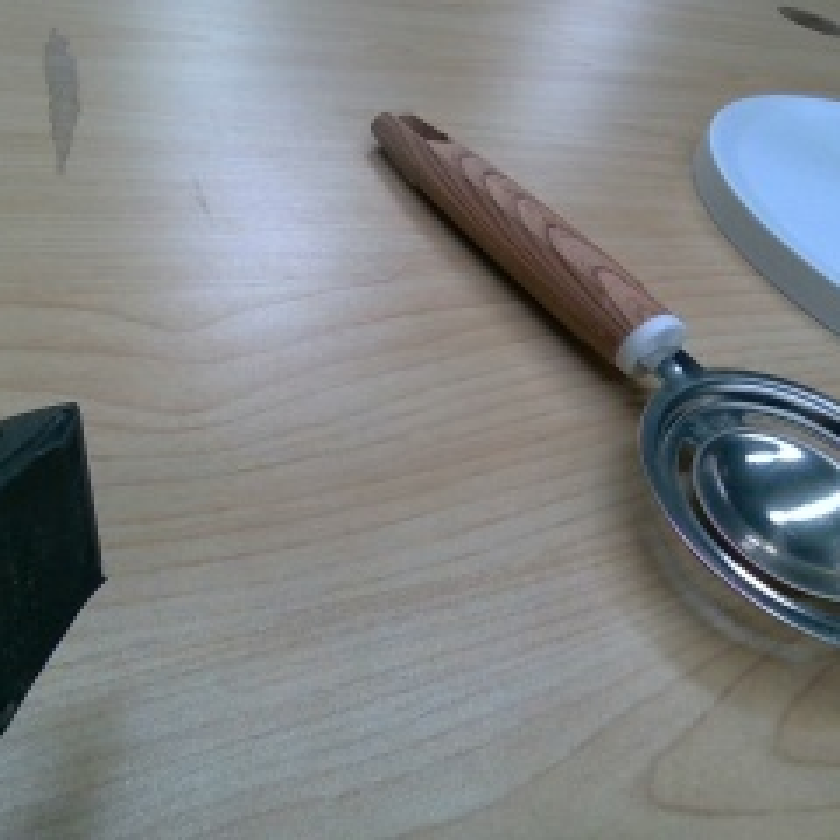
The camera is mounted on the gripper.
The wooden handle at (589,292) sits 0.18 metres from the camera.
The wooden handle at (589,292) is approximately 0.02 metres in width.
